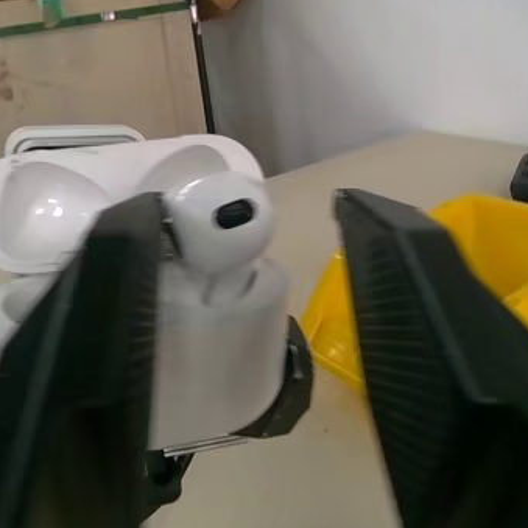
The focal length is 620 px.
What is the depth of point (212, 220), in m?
0.102
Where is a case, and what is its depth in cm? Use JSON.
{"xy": [220, 352], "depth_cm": 11.2}
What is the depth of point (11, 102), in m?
1.010
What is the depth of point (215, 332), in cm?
10.9
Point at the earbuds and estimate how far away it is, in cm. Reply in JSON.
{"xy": [220, 218], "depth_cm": 10.2}
